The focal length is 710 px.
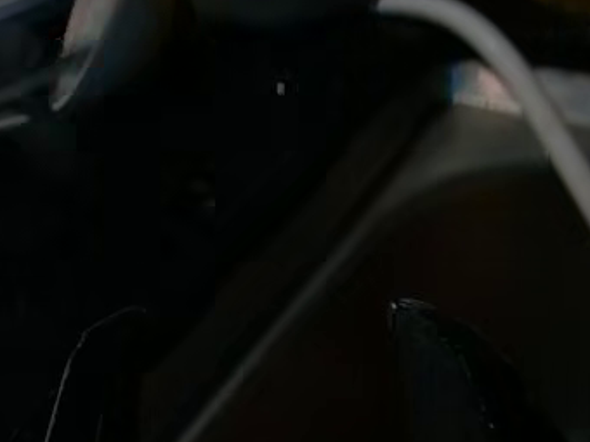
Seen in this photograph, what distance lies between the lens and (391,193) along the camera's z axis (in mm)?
268

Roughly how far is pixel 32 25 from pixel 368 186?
0.221 m

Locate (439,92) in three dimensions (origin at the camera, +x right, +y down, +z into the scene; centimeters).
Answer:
(6.0, -5.4, 30.1)

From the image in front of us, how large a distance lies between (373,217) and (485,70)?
0.281 ft

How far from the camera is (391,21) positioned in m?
0.317

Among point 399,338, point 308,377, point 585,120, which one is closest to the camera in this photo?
point 399,338

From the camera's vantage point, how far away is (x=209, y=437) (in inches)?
7.63

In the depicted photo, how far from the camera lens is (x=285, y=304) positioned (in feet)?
0.736

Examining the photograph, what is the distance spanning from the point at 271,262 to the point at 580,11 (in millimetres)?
174

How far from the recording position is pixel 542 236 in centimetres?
28.1

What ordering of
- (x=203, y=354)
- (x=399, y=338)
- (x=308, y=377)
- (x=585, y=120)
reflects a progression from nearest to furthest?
(x=399, y=338) → (x=203, y=354) → (x=308, y=377) → (x=585, y=120)

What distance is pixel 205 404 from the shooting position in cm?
19.5

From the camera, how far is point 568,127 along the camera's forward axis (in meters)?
0.270

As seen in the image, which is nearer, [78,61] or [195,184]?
[195,184]

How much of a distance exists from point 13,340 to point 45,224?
52 millimetres

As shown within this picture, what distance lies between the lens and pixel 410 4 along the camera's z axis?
1.004 feet

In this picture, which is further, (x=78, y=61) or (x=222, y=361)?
(x=78, y=61)

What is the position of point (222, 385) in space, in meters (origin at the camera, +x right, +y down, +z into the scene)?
(-0.021, 0.048, 0.200)

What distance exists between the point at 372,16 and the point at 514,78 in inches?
2.91

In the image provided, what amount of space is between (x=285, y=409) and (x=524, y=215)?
0.123 m

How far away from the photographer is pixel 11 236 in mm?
216

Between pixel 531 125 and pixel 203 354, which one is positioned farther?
pixel 531 125

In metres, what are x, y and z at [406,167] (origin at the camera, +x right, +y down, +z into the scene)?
(0.043, -0.021, 0.277)
